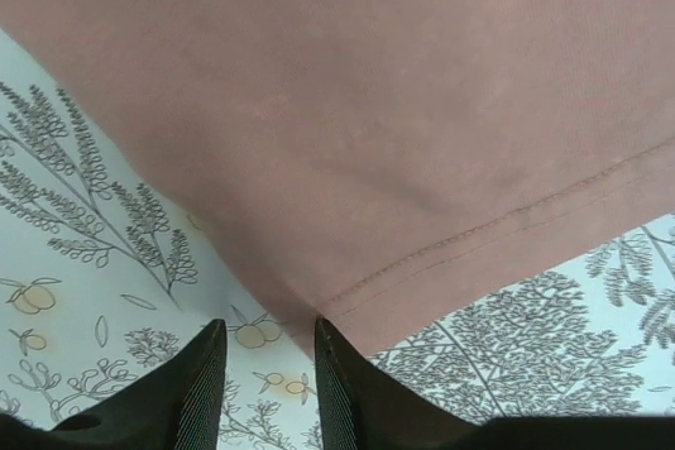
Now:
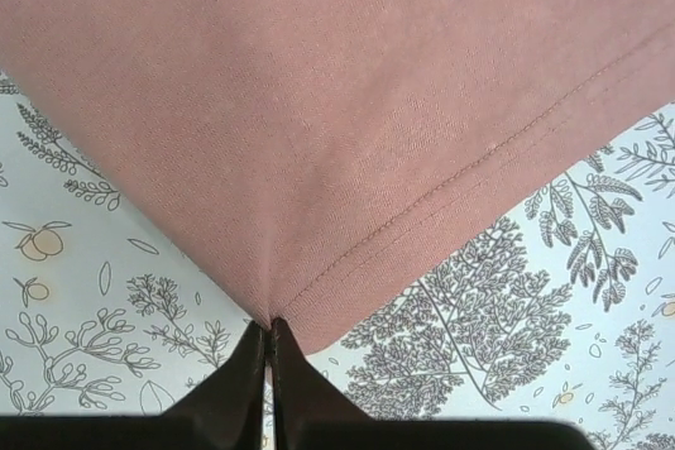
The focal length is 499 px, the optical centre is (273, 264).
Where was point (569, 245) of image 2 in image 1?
[644, 305]
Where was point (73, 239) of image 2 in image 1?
[65, 294]
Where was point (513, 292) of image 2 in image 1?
[570, 352]
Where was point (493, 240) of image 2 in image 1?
[545, 299]
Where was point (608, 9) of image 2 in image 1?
out of view
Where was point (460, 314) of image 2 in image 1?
[503, 372]
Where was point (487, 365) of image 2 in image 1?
hidden
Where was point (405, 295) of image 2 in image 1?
[436, 353]
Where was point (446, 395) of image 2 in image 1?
hidden
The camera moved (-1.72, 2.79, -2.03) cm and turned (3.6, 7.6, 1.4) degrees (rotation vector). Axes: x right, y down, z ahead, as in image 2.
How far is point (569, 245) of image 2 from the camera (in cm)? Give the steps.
In image 1: (644, 305)
Lens distortion: small
With the camera's turn undone = (644, 305) rotated by (-3.6, -7.6, -1.4) degrees = (553, 324)
Disparity in y = 324 - 245 = 79 px
Pixels from centre = 324 - 264 = 60 px
Depth = (focal length · move down - pixels from centre · move ahead) / disparity = (499 · 2.79 - 60 · (-2.03)) / 79 = (1392.21 - (-121.8)) / 79 = 1514.01 / 79 = 19.2 cm
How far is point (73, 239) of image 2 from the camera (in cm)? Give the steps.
In image 1: (65, 294)
Lens distortion: small
With the camera's turn undone = (65, 294) rotated by (-3.6, -7.6, -1.4) degrees = (-18, 335)
Disparity in y = 335 - 239 = 96 px
Pixels from centre = 335 - 264 = 71 px
Depth = (focal length · move down - pixels from centre · move ahead) / disparity = (499 · 2.79 - 71 · (-2.03)) / 96 = (1392.21 - (-144.13)) / 96 = 1536.34 / 96 = 16.0 cm
